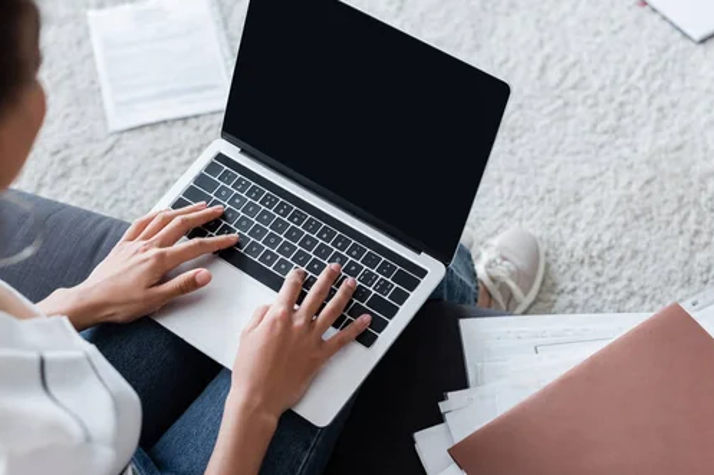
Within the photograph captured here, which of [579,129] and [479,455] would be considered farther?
[579,129]

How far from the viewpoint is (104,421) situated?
25.4 inches

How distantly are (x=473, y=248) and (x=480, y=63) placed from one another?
0.37 m

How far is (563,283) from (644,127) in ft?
1.05

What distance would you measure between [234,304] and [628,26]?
1.03m

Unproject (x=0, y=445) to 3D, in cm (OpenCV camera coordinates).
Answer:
(-22, 13, 54)

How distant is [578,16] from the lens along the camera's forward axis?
1.64 m

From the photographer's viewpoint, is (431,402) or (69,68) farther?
(69,68)

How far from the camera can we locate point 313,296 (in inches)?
35.5

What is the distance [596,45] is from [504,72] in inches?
6.9

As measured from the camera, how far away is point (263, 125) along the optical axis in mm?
986

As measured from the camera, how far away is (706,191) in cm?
147

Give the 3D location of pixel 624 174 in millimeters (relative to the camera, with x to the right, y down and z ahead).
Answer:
(447, -106, 1494)

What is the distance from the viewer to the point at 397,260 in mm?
949

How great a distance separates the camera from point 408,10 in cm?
168

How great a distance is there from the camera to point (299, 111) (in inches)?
37.5

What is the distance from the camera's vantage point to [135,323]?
95 cm

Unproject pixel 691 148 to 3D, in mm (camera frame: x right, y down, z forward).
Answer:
(562, -150, 1505)

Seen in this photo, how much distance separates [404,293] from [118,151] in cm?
83

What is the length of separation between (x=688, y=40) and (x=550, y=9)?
25cm

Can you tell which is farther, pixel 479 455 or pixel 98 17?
pixel 98 17
